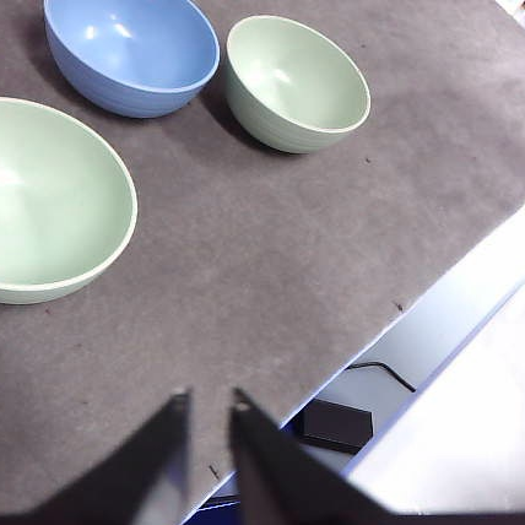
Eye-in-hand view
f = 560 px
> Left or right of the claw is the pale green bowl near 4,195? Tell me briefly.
My answer: left.
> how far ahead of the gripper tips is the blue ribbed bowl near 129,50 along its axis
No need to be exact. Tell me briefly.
419 mm from the fingertips.
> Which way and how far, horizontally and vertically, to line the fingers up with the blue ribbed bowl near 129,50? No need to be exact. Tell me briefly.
Roughly 71 mm left and 101 mm up.
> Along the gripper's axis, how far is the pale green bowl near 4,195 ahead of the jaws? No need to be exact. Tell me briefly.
It's 253 mm.
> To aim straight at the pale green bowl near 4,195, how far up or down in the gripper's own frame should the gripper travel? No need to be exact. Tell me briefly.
Moving 4 mm up aligns it.
